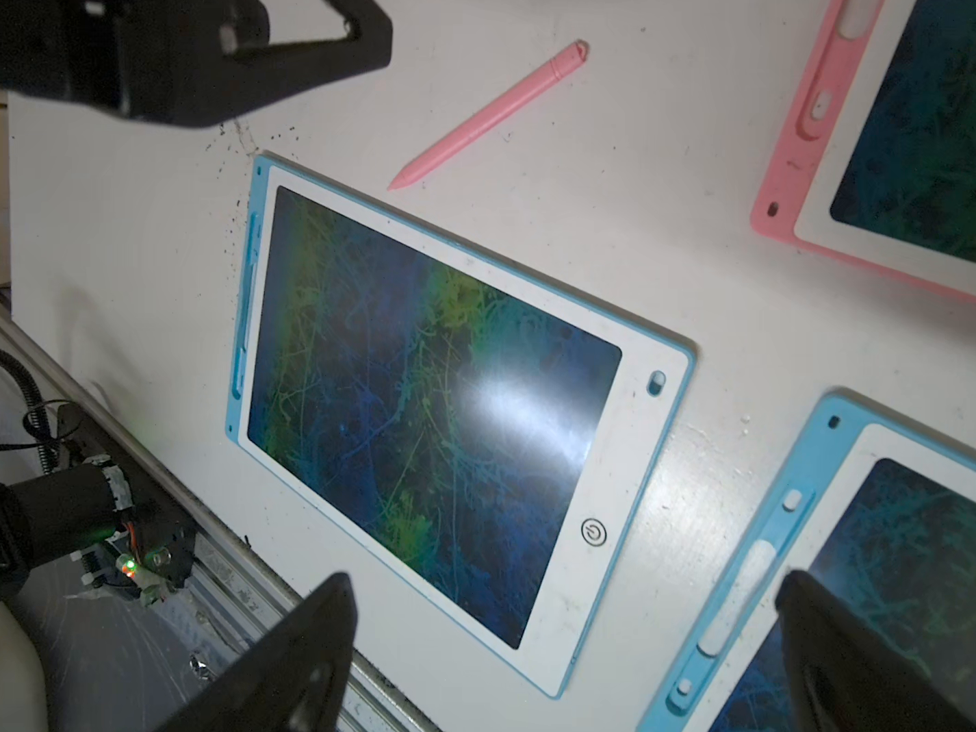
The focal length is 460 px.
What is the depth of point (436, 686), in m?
0.280
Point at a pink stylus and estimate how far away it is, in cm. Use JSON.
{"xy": [571, 59], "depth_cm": 19.6}
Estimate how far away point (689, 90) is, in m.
0.180
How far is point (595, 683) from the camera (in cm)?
23.2
